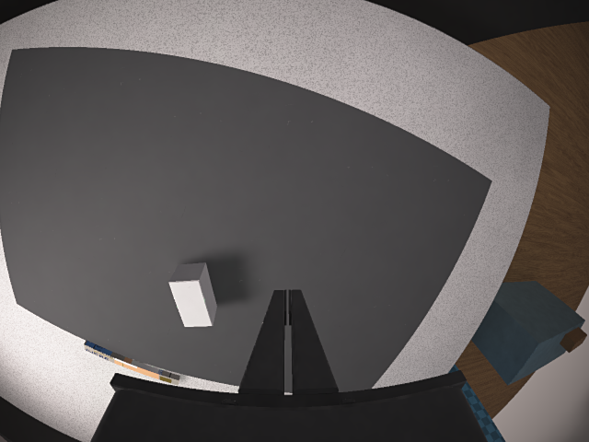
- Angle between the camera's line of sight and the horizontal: 69°
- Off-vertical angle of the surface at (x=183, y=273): 0°
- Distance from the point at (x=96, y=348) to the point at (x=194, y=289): 0.261m
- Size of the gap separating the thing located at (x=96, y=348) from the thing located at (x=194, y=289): 0.157m
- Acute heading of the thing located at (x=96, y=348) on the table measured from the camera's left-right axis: 21°
